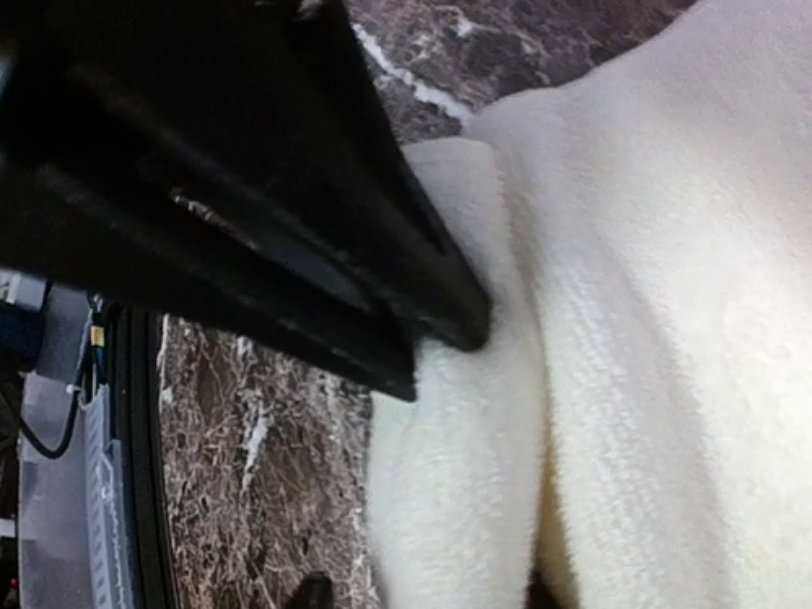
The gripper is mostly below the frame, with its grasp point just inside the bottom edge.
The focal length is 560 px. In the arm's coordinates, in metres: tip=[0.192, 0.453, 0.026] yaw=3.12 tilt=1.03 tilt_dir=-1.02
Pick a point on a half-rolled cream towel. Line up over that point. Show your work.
Half-rolled cream towel: at (705, 230)
Spot straight below the gripper: (431, 595)
Error right in the picture ≈ 0.058 m
Error up in the picture ≈ 0.055 m
Picture right, in the arm's axes = (cos(yaw), sin(yaw)) = (cos(3.12), sin(3.12)) = (-1.000, 0.022)
Picture up, in the arm's axes = (-sin(yaw), cos(yaw)) = (-0.022, -1.000)
Move = error right × picture right + error up × picture up = 0.058 × (-1.000, 0.022) + 0.055 × (-0.022, -1.000) = (-0.059, -0.054) m
Target = tip + move = (0.192, 0.453) + (-0.059, -0.054) = (0.133, 0.399) m
Distance to move = √((-0.059)² + (-0.054)²) = 0.080 m
Lined up before the move (within 0.02 m)? 0.080 ≥ 0.02, so no
